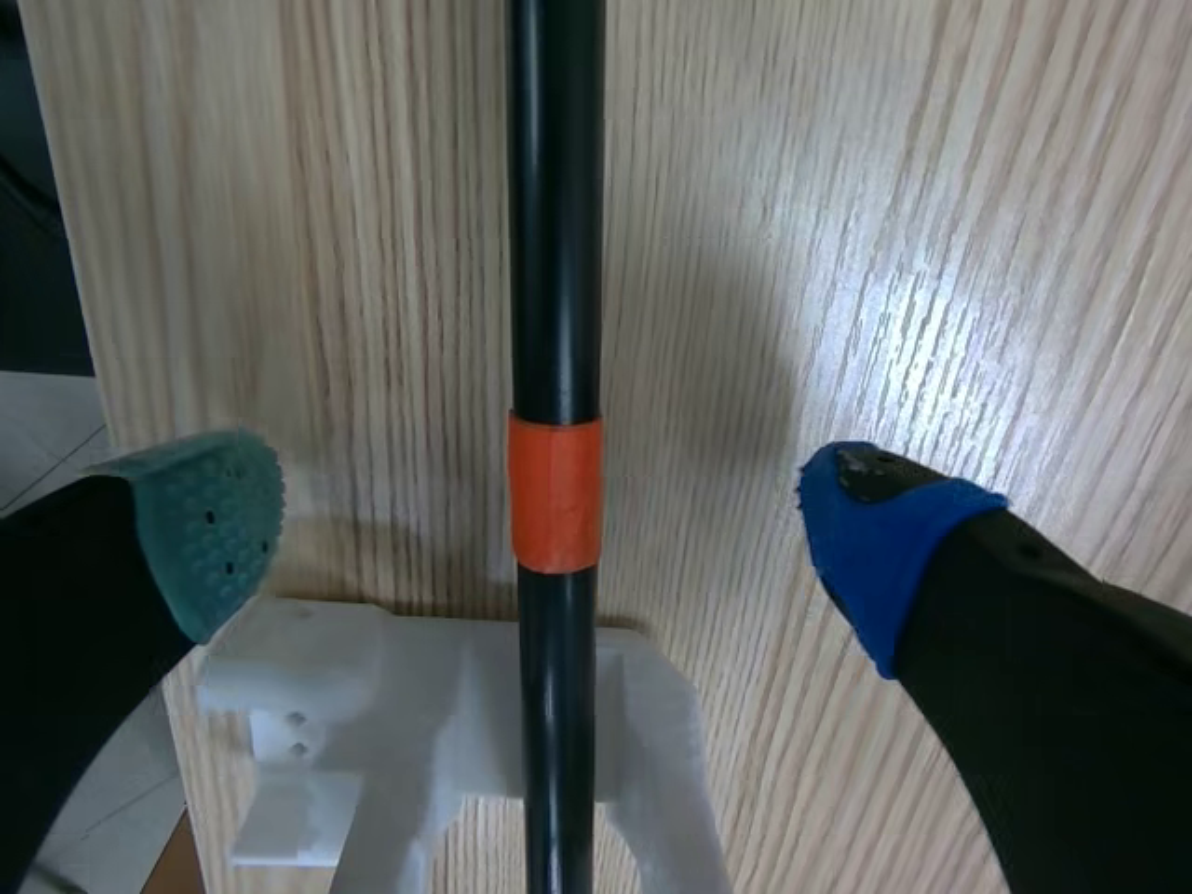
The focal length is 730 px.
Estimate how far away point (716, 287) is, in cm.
11.5
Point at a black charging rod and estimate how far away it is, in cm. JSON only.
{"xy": [555, 224], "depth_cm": 8.8}
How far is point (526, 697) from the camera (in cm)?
11.2
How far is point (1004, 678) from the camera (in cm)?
7.4
